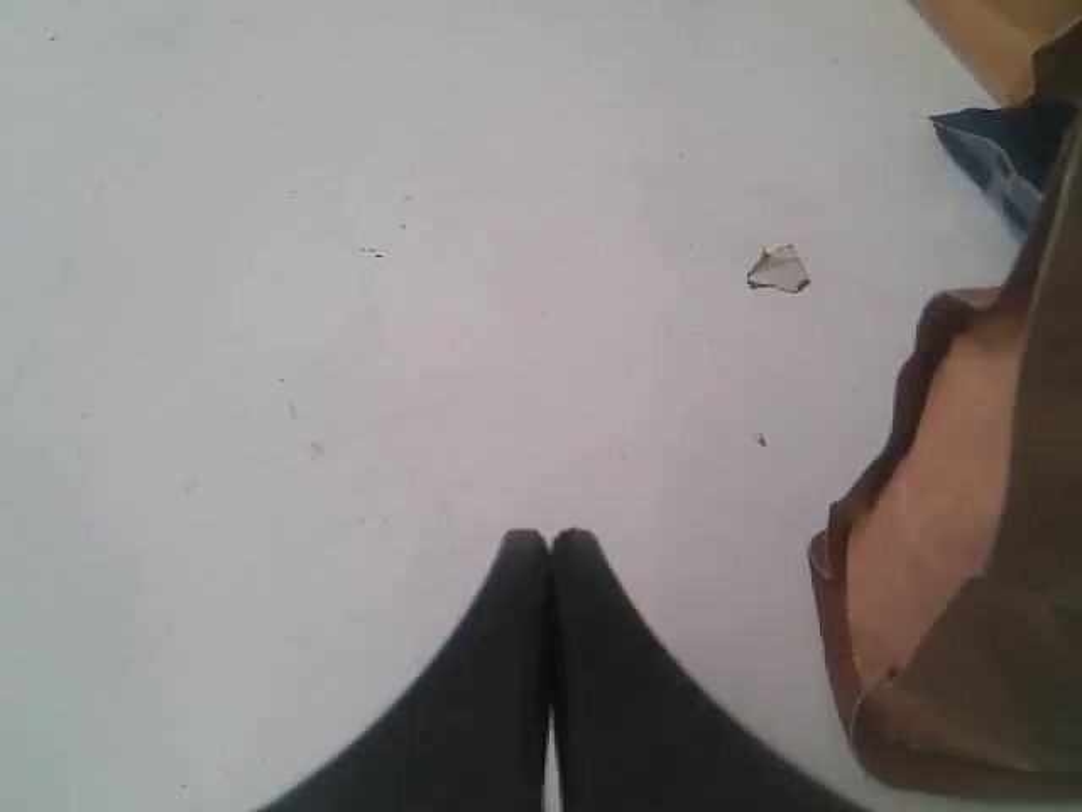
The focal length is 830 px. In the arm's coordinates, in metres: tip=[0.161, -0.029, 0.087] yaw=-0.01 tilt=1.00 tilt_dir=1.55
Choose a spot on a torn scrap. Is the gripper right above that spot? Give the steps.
Torn scrap: pixel (778, 266)
Spot straight below the gripper: (539, 751)
Gap right in the picture ≈ 0.083 m
Gap up in the picture ≈ 0.159 m
Picture right, in the arm's axes = (cos(yaw), sin(yaw)) = (cos(-0.01), sin(-0.01)) = (1.000, -0.010)
Picture up, in the arm's axes = (-sin(yaw), cos(yaw)) = (0.010, 1.000)
Move = gap right × picture right + gap up × picture up = 0.083 × (1.000, -0.010) + 0.159 × (0.010, 1.000) = (0.085, 0.158) m
Goal = tip + move = (0.161, -0.029) + (0.085, 0.158) = (0.246, 0.129) m
Distance to move = √(0.085² + 0.158²) = 0.179 m
Lined up (within 0.02 m)? 0.179 ≥ 0.02, so no
